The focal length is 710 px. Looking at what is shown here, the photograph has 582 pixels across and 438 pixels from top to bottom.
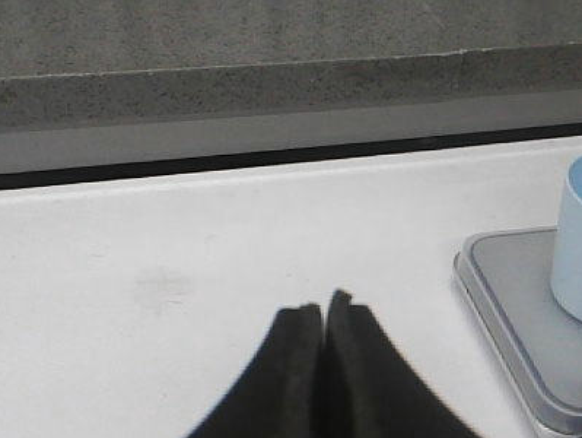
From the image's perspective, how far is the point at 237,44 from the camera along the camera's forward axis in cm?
56.4

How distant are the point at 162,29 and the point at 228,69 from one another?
0.085 metres

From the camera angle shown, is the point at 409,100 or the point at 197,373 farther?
the point at 409,100

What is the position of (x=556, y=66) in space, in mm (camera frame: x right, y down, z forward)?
(223, -128, 589)

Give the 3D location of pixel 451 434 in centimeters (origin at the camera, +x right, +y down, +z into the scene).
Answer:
(1.7, 2.3, 7.8)

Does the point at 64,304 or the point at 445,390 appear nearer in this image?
the point at 445,390

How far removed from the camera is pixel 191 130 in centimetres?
58.3

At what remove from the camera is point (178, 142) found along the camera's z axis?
588 mm

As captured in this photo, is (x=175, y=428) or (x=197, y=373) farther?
(x=197, y=373)

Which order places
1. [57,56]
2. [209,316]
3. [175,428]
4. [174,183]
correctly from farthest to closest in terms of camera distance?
[174,183], [57,56], [209,316], [175,428]

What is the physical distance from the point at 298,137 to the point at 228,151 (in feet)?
0.198

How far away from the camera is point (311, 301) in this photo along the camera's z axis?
18.82 inches

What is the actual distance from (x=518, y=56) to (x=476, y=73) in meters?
0.037

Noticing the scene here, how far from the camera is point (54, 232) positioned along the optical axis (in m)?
0.534

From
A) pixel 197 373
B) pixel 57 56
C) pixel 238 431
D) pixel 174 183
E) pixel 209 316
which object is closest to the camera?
pixel 238 431

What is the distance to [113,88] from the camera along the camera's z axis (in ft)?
1.736

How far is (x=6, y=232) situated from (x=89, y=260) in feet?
0.236

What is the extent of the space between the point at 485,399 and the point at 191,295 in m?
0.199

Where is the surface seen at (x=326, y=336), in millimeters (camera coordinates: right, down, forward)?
(6, 21, 129)

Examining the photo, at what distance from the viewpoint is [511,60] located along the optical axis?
1.895 ft

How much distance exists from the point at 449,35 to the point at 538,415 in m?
0.324

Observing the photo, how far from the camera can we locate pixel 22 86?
0.517 metres

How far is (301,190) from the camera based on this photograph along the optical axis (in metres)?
0.578
